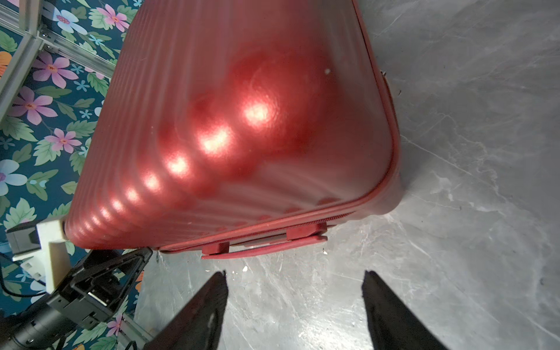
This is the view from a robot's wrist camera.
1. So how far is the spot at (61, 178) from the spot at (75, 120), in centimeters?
17.3 cm
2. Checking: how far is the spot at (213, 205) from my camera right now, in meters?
0.107 m
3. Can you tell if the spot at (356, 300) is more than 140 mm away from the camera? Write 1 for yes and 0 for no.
1
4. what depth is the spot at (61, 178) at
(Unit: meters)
0.586 m
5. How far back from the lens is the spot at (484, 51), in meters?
0.239 m
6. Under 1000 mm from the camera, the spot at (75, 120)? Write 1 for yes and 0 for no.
1
